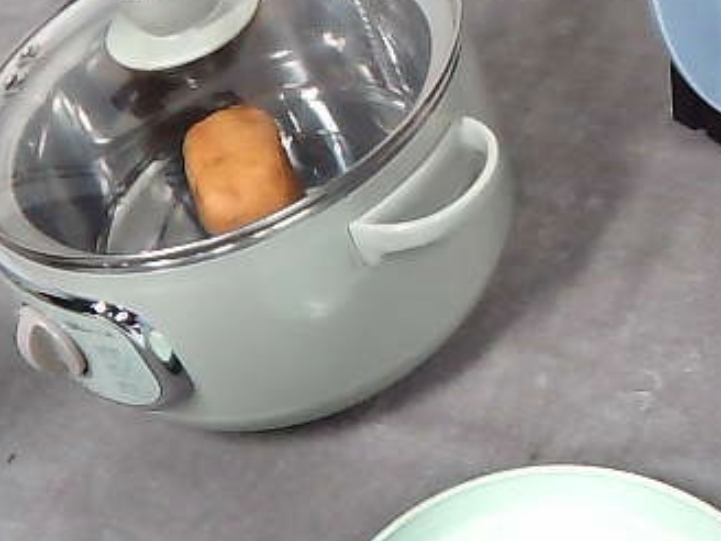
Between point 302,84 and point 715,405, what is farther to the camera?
point 302,84

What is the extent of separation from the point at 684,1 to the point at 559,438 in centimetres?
21.5

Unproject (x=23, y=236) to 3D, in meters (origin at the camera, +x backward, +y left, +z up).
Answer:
(-0.439, 0.145, 0.014)

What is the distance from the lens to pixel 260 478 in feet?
1.560

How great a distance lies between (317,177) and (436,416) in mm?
176

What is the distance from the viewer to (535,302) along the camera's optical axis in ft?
1.645

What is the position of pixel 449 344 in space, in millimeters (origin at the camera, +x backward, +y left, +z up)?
(-498, -45, -37)

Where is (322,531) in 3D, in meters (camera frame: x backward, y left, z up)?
(-0.445, 0.018, -0.119)

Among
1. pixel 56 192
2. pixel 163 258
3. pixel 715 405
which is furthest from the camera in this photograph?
pixel 56 192

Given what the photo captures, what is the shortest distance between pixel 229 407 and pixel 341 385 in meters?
0.052

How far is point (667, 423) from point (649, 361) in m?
0.035

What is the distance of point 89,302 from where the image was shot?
41.6 centimetres

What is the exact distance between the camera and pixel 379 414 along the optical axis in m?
0.481

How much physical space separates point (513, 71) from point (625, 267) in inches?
7.21

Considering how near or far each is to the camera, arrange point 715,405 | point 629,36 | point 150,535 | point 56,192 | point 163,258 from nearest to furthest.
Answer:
point 163,258 < point 715,405 < point 150,535 < point 56,192 < point 629,36

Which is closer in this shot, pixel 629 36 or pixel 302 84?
pixel 302 84

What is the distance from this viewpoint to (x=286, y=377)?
43.3 cm

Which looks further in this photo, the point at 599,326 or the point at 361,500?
the point at 599,326

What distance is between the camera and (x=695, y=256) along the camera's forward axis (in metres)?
0.491

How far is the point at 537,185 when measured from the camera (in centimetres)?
55.7

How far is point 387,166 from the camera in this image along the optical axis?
1.310 ft

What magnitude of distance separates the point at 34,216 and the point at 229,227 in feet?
0.292

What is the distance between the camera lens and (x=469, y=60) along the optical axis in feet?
1.457
